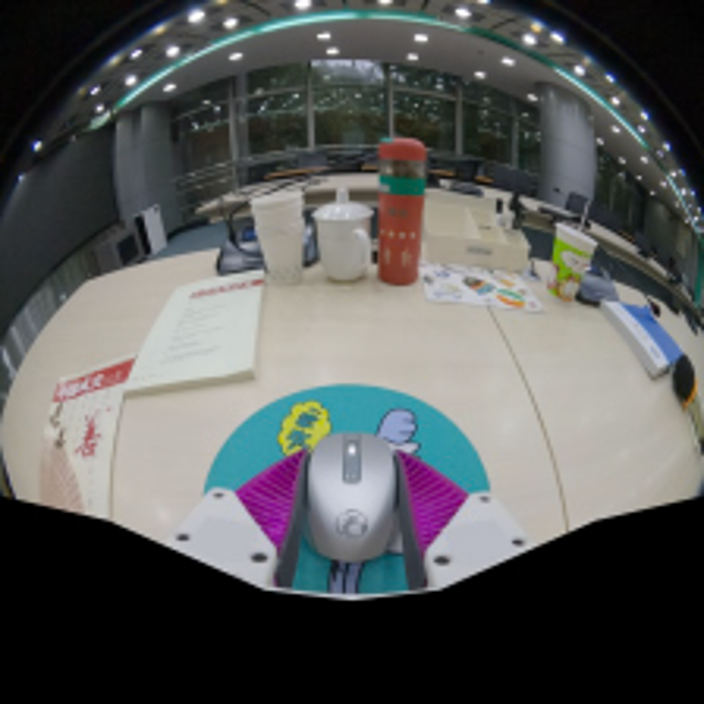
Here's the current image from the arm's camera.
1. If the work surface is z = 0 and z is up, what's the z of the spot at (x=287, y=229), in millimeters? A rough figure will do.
approximately 92 millimeters
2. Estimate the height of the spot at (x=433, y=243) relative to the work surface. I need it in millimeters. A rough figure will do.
approximately 37 millimeters
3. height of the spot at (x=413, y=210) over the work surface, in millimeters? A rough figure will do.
approximately 118 millimeters
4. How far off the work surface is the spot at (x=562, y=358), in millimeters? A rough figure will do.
approximately 0 millimeters
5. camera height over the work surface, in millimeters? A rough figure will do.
approximately 201 millimeters
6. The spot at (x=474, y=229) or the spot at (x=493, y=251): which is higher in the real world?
the spot at (x=474, y=229)
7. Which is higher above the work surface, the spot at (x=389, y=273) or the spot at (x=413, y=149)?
the spot at (x=413, y=149)
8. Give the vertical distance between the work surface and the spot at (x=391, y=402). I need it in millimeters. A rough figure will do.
approximately 0 millimeters
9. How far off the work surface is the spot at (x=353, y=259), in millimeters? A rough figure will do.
approximately 43 millimeters
